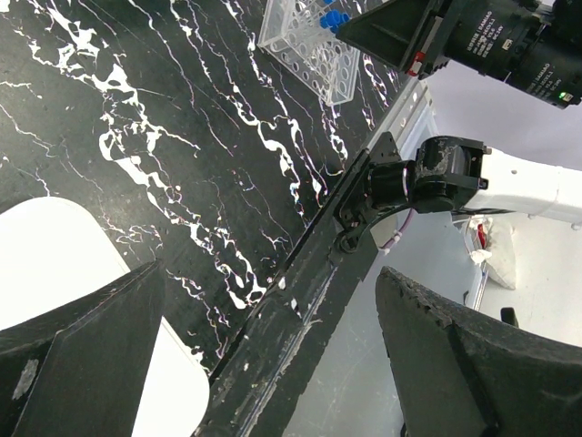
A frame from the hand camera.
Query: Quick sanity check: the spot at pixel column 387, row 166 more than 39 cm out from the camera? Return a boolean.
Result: true
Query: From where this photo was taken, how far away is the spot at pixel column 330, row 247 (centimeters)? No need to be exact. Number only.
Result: 50
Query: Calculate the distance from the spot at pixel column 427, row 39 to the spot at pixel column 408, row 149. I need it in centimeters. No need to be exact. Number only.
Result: 38
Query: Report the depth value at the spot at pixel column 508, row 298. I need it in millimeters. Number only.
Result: 2748
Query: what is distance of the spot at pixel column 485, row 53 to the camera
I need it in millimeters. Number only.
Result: 313
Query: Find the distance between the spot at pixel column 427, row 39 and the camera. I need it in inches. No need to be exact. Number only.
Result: 13
